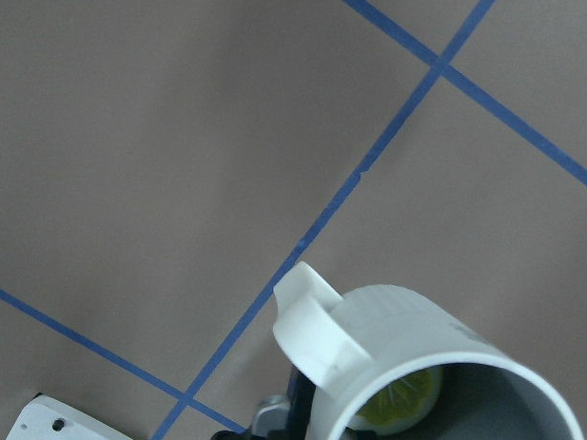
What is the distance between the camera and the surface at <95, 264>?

16.2 inches.

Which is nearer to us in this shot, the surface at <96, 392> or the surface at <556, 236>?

The surface at <556, 236>.

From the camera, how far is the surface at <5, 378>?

18.0 inches.

